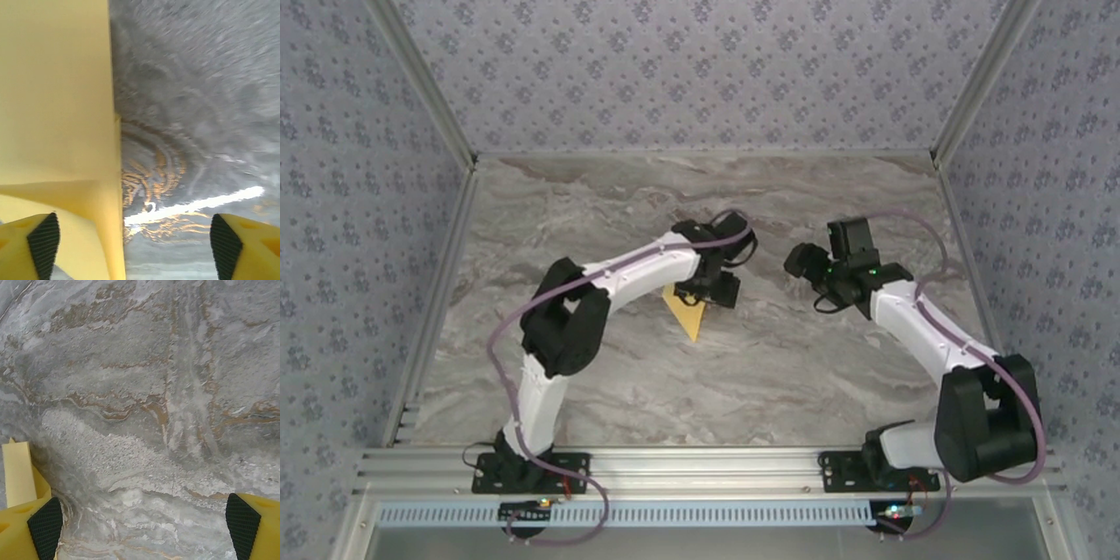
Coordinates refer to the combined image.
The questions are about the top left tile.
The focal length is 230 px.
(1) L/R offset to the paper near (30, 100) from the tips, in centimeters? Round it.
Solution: 6 cm left
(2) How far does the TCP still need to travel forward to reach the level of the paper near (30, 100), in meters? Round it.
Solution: approx. 0.05 m
